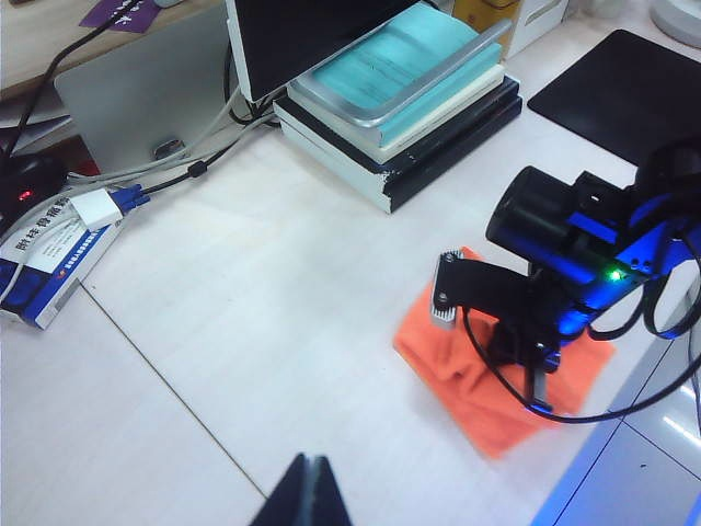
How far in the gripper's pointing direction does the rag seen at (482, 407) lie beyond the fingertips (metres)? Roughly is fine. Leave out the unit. 0.29
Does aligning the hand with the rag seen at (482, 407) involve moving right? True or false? True
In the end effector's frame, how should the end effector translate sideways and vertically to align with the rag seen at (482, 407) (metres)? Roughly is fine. 0.12 right; 0.27 down
